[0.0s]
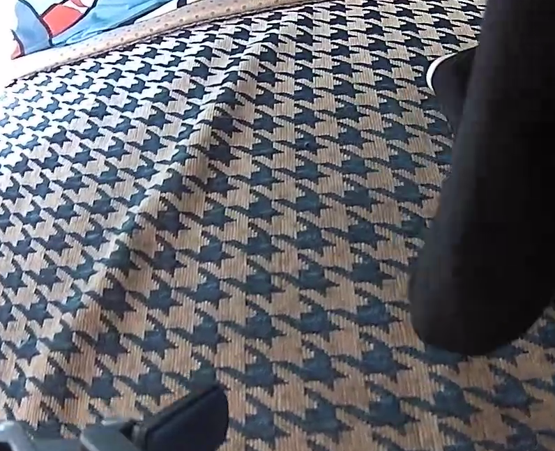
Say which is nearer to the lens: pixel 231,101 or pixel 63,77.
Pixel 231,101 is closer to the camera.

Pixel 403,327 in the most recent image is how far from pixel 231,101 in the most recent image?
I get 116 mm.

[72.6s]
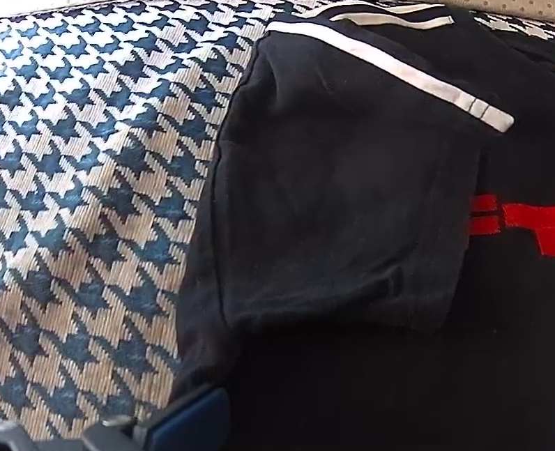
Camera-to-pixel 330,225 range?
It's about 204 mm away.

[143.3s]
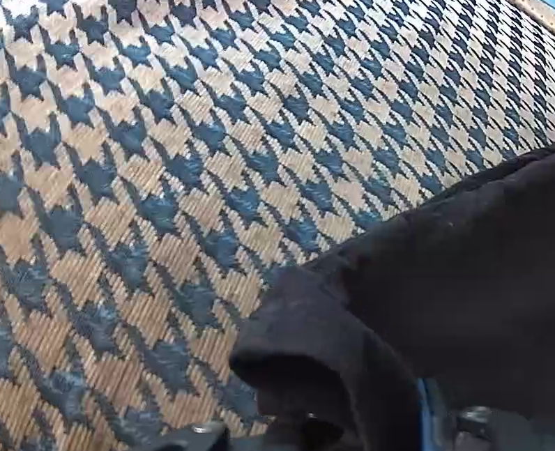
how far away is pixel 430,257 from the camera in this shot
Approximately 194 mm.

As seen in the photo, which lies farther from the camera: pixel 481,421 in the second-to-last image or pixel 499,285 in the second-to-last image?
Pixel 499,285 in the second-to-last image, by depth.

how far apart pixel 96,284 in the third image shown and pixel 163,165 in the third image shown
I get 51 mm.

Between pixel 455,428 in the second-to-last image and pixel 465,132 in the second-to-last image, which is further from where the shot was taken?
That would be pixel 465,132 in the second-to-last image.

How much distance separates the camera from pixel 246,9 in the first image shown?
Roughly 253 mm.

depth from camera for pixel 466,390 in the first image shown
I'd estimate 114 mm.

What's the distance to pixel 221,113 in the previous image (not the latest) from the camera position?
Roughly 251 mm from the viewpoint.

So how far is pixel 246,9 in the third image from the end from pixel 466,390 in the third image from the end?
Estimated: 215 mm.

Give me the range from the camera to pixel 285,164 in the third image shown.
I'd estimate 204 mm.

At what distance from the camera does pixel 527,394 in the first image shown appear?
Its depth is about 109 mm.

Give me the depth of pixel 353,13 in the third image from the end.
About 230 mm from the camera.

